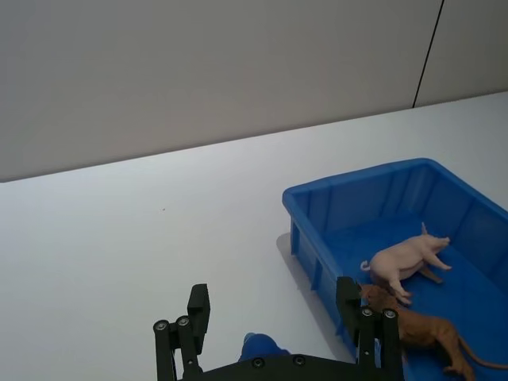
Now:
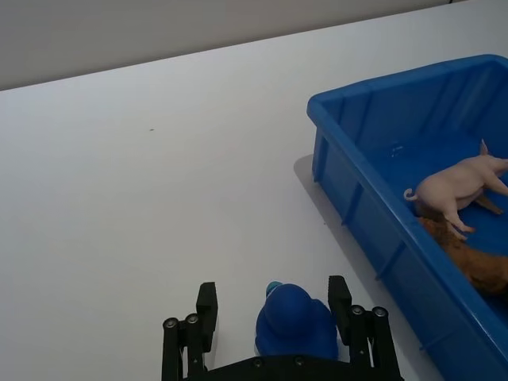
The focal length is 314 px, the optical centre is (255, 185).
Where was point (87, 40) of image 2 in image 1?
[119, 136]
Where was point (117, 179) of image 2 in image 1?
[133, 248]
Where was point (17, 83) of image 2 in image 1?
[59, 168]
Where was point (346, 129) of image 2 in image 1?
[315, 213]
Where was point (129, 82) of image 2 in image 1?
[148, 169]
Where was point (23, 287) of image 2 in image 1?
[52, 335]
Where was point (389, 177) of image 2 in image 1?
[352, 251]
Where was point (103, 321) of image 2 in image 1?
[114, 365]
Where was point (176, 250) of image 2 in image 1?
[177, 308]
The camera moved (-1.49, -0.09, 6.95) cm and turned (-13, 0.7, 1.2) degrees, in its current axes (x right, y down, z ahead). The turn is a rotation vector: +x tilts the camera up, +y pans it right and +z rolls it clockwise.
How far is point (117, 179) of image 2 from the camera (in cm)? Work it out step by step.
Same point in image 1: (133, 248)
Lens distortion: small
Without the rotation = (133, 248) rotated by (13, -0.7, -1.2) degrees = (132, 179)
Disparity in x = 132 - 117 = 15 px
Pixels from centre = 132 - 255 = -123 px
Depth = (focal length × move right - pixels from centre × move ahead) / disparity = (314 × (-1.49) - (-123) × 6.95) / 15 = (-467.86 - (-854.85)) / 15 = 386.99 / 15 = 25.8 cm
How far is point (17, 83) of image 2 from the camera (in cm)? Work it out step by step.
Same point in image 1: (59, 168)
Lens distortion: small
Without the rotation = (59, 168) rotated by (13, -0.7, -1.2) degrees = (45, 98)
Disparity in x = 45 - 17 = 28 px
Pixels from centre = 45 - 255 = -210 px
Depth = (focal length × move right - pixels from centre × move ahead) / disparity = (314 × (-1.49) - (-210) × 6.95) / 28 = (-467.86 - (-1459.5)) / 28 = 991.64 / 28 = 35.4 cm
